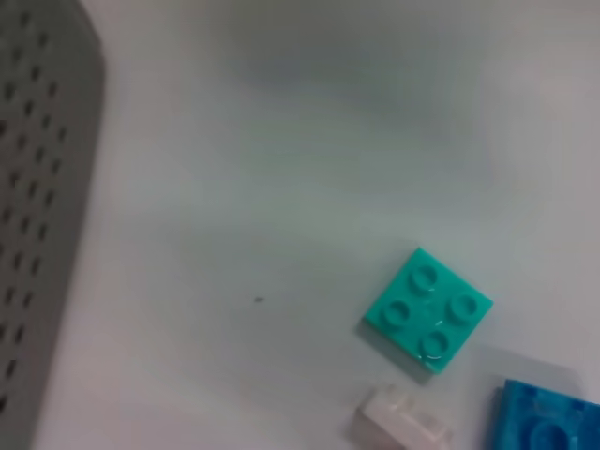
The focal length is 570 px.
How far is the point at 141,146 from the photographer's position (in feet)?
0.704

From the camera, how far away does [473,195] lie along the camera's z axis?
20.7 cm

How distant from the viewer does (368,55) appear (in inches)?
8.66

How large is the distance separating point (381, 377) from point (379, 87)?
0.349 ft

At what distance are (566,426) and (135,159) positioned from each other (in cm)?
17.3

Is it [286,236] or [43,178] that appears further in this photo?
[286,236]

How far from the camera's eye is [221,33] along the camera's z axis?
0.735ft

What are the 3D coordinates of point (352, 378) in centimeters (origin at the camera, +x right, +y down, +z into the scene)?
(2.0, 5.1, 19.5)

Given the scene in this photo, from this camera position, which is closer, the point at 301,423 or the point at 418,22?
the point at 301,423

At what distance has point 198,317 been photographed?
200 millimetres

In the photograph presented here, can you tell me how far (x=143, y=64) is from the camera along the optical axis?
0.222 meters

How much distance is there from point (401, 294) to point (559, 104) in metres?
0.095

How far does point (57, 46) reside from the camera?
0.557 ft

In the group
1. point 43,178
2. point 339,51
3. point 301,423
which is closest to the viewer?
point 43,178

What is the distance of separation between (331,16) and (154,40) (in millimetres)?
70

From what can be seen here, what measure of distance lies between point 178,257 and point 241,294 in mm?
27

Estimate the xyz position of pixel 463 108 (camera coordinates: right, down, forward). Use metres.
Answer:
(0.063, -0.045, 0.214)

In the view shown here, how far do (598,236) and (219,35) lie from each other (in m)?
0.158

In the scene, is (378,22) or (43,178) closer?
(43,178)

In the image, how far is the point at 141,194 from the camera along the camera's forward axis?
0.690 feet

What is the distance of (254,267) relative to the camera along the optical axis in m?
0.203

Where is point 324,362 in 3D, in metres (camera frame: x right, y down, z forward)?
(0.011, 0.046, 0.196)

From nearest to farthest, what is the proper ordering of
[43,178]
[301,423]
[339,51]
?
[43,178], [301,423], [339,51]
